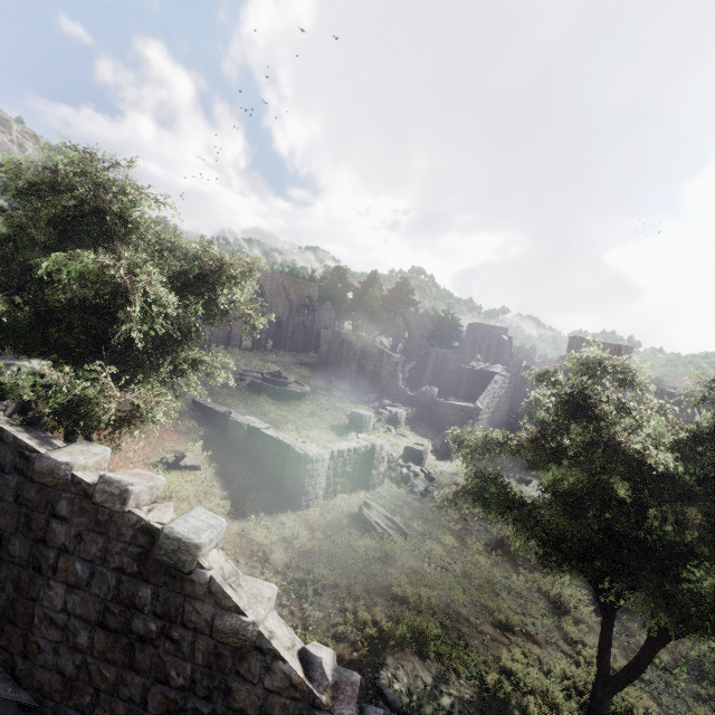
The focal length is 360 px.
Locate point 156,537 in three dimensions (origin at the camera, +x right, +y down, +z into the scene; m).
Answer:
(-3.08, 2.77, 5.49)

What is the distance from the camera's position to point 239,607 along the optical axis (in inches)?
208

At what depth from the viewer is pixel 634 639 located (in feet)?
41.9

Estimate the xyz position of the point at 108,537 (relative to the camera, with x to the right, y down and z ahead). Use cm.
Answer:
(-391, 284, 562)

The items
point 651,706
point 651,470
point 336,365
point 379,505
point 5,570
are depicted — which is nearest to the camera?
point 5,570

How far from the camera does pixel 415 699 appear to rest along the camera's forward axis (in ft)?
28.5

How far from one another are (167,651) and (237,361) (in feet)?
102

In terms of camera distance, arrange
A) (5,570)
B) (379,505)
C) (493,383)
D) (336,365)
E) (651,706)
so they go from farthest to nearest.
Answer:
(336,365), (493,383), (379,505), (651,706), (5,570)

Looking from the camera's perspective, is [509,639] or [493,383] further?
[493,383]

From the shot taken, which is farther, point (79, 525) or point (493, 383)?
point (493, 383)

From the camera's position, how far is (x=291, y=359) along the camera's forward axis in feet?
139

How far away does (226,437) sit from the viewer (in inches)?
744

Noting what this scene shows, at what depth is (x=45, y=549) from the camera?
581 centimetres

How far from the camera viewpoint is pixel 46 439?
6.42m

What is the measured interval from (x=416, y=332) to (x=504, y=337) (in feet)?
62.2

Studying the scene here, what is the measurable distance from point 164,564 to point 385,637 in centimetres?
764

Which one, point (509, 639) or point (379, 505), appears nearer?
point (509, 639)

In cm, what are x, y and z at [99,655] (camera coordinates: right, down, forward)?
(-405, 468, 562)

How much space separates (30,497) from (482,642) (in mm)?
12452

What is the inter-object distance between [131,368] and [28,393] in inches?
142

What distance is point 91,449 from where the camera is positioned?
632cm

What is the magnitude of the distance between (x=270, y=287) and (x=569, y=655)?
133ft

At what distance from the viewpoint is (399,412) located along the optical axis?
29.7 meters
